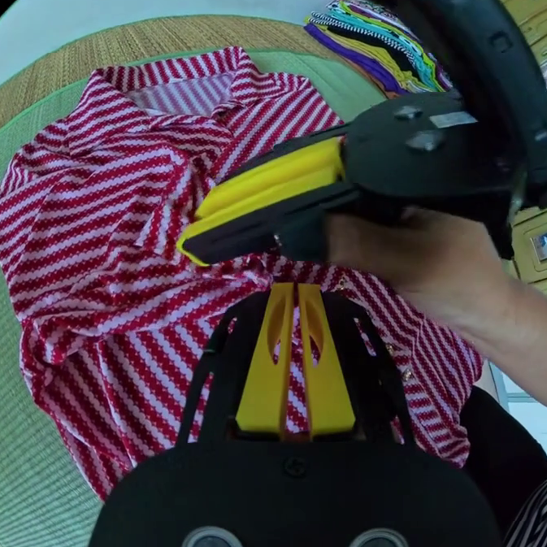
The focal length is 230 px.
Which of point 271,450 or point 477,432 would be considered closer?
point 271,450

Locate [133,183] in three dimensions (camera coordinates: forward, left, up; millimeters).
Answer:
(188, 134, 87)

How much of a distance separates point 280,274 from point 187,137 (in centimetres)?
18.1

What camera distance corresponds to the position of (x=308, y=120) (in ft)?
0.946

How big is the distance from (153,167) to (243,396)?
224mm

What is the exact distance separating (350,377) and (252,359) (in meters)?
0.036

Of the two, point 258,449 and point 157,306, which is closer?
point 258,449

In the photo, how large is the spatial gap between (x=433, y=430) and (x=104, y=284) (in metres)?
0.379

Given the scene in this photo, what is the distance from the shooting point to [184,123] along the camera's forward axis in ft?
0.718

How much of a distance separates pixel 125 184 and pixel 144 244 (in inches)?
2.70

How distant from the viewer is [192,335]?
0.171 meters

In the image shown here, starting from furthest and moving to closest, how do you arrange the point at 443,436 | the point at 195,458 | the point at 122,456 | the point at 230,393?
1. the point at 443,436
2. the point at 122,456
3. the point at 230,393
4. the point at 195,458

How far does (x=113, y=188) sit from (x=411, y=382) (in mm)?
368

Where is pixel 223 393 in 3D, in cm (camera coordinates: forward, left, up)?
(6.8, 1.7, -3.9)

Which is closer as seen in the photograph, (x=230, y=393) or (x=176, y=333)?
(x=230, y=393)

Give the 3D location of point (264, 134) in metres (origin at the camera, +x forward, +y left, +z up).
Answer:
(0.253, 0.014, 0.170)

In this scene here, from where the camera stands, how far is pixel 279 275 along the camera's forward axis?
0.656 ft

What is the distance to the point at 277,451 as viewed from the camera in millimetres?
46

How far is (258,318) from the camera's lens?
9.8 centimetres

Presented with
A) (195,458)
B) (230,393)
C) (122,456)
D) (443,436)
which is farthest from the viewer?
(443,436)

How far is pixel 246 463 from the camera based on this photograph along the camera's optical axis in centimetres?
4.4

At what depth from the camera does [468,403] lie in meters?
0.234

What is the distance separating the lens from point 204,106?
244 millimetres
